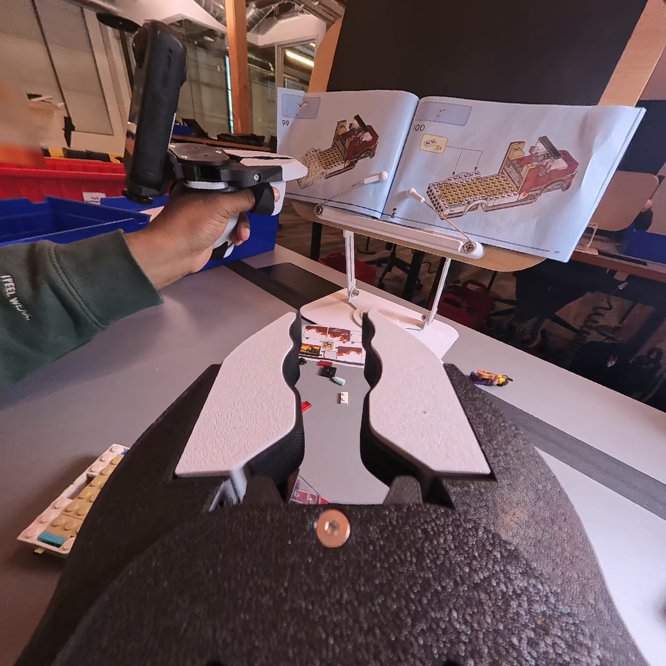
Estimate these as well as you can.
The camera is separated from the grey table at <144, 360> by 32 cm.
The estimated depth of point <317, 60> from the camera is 36 cm.
The green sleeve at <54, 299> is at a depth of 24 cm.
